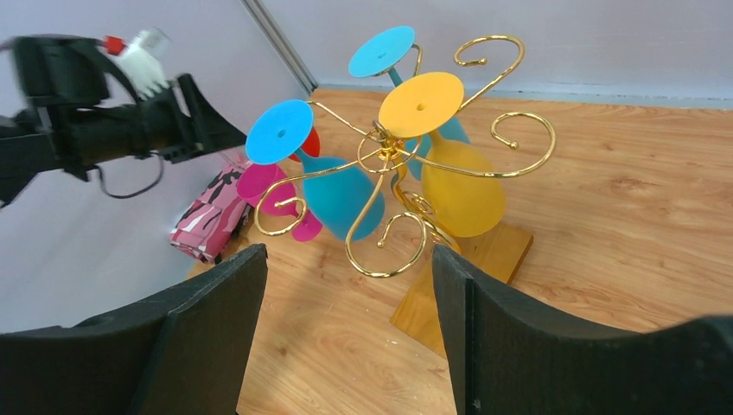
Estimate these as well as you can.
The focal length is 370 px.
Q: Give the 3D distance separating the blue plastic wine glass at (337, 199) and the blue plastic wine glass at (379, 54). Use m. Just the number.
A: 0.155
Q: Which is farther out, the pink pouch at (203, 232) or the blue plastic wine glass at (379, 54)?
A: pink pouch
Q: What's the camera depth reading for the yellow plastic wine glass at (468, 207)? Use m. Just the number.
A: 0.368
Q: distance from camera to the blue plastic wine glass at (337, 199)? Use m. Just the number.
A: 0.406
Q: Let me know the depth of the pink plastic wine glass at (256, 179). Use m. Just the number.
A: 0.656
